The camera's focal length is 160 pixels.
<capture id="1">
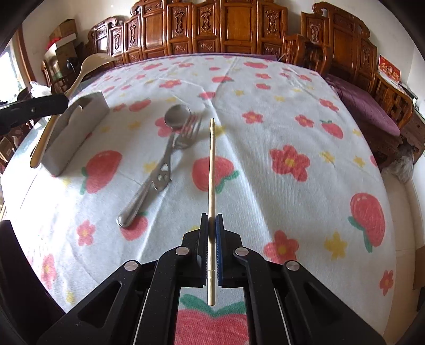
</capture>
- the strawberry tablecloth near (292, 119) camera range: 0.239 m
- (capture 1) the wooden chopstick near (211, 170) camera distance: 0.151 m
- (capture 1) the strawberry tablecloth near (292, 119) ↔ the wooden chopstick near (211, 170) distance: 0.186 m
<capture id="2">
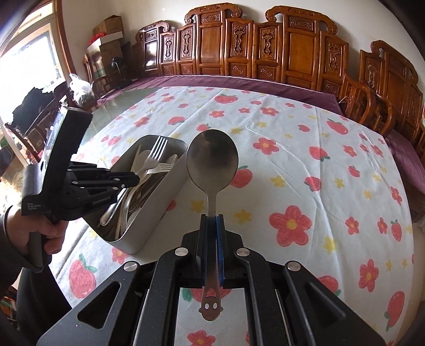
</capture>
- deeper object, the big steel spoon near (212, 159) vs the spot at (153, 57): the spot at (153, 57)
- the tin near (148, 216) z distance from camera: 0.216 m
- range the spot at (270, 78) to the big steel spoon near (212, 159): 1.180 m
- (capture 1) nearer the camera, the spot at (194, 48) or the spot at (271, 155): the spot at (271, 155)
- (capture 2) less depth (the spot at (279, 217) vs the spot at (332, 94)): the spot at (279, 217)
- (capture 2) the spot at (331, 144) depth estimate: 0.324 m
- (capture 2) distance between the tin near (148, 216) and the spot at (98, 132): 0.490 m
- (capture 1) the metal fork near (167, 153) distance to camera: 0.204 m
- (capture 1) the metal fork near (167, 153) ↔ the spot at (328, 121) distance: 0.293 m
